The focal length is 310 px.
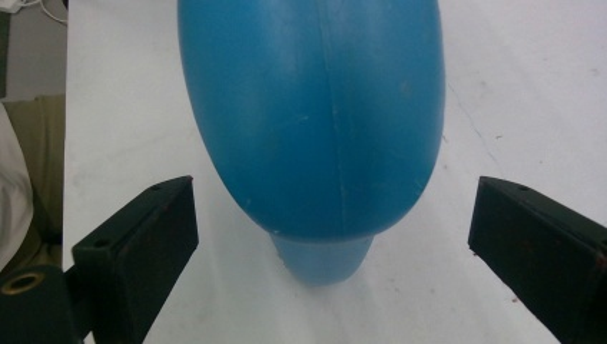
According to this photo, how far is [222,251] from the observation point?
20.1 cm

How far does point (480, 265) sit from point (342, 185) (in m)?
0.182

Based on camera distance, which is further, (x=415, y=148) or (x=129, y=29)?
(x=129, y=29)

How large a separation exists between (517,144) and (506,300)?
0.358ft

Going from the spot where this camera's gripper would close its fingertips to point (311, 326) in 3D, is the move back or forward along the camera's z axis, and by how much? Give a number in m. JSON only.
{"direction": "forward", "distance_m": 0.069}

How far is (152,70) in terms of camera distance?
26.3 cm

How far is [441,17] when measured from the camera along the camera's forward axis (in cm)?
27.2

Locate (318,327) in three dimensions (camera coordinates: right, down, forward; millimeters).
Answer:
(9, 91, 181)

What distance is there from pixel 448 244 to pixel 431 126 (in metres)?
0.168

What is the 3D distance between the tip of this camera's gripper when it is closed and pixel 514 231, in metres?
0.057

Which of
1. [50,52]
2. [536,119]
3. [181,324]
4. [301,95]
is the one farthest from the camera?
[50,52]

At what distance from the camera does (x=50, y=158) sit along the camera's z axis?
36.4cm

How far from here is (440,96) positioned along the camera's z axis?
5.6 centimetres

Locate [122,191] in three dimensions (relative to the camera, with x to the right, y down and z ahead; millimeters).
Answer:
(-129, 14, 221)

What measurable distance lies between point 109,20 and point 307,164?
1.096ft

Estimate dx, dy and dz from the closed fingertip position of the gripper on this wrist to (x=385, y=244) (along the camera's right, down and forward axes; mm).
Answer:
(44, 40, 86)

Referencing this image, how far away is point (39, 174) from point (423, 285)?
0.422 m

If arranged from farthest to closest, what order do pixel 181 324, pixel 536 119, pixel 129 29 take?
pixel 129 29 > pixel 536 119 > pixel 181 324

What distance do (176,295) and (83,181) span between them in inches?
4.46

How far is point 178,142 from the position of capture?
0.234 metres

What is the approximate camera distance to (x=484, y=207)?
0.086 metres

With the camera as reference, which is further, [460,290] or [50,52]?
[50,52]

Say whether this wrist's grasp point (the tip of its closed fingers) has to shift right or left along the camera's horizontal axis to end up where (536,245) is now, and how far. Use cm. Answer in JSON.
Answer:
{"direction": "right", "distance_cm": 4.4}

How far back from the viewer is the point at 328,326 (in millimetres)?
181

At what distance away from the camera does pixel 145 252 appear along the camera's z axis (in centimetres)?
6.6

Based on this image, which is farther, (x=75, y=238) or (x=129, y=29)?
(x=129, y=29)

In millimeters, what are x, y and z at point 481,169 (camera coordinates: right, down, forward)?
(124, -1, 216)
